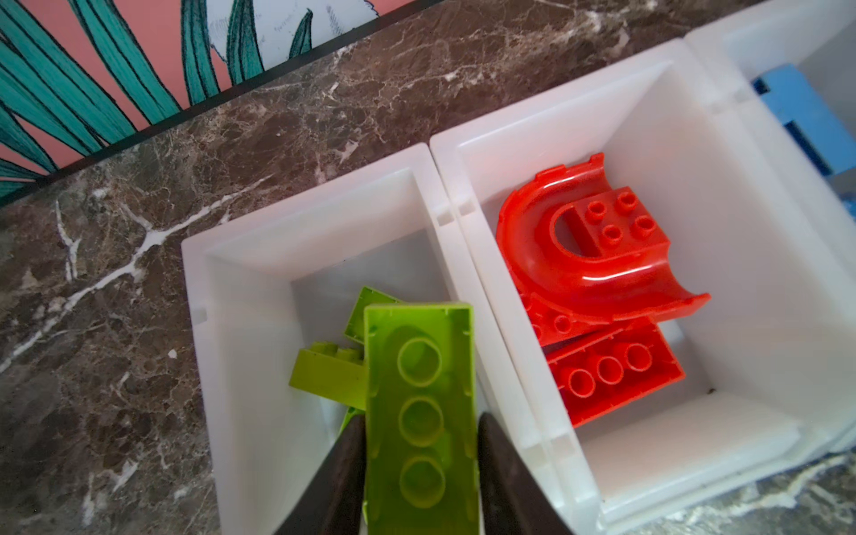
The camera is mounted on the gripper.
Question: How far off is the lime green rectangular plastic brick at pixel [417, 352] from whoever took this picture (mm)?
Answer: 84 millimetres

Question: If I want the fingers aimed exactly at the lime green rectangular plastic brick at pixel [417, 352], how do I shift them without going forward (mm)?
Answer: 0 millimetres right and 28 millimetres up

